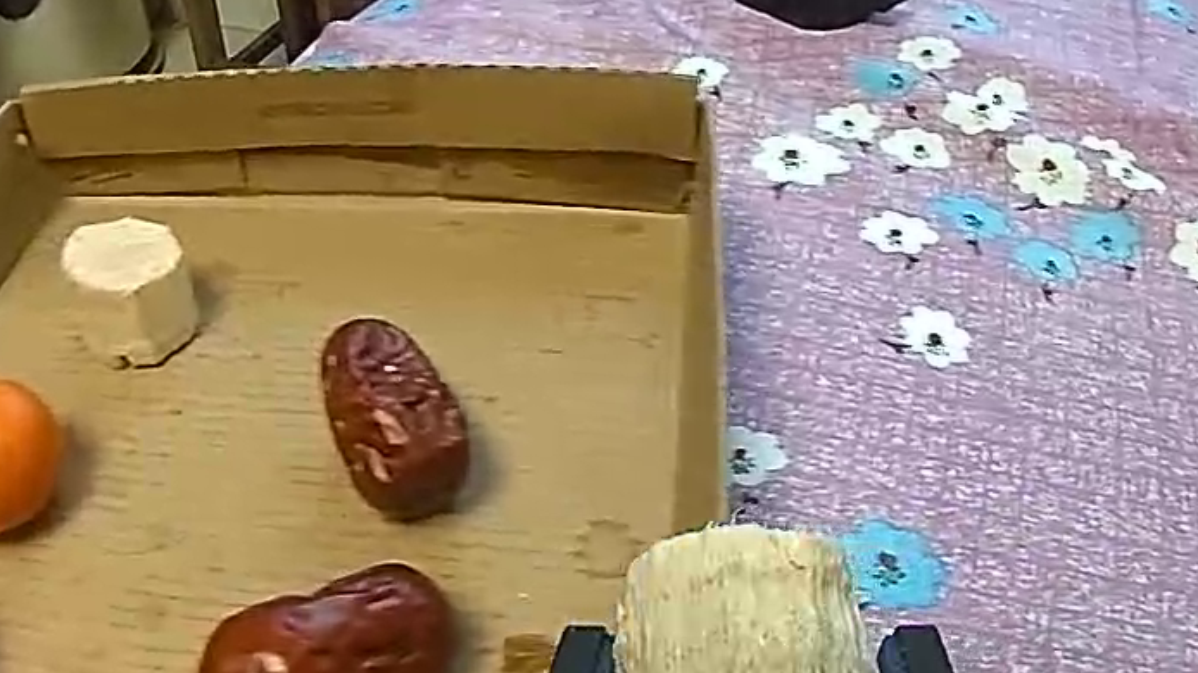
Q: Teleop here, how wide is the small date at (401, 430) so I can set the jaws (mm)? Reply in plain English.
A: 25 millimetres or so.
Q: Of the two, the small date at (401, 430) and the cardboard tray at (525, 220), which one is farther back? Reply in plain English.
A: The cardboard tray sits farther back.
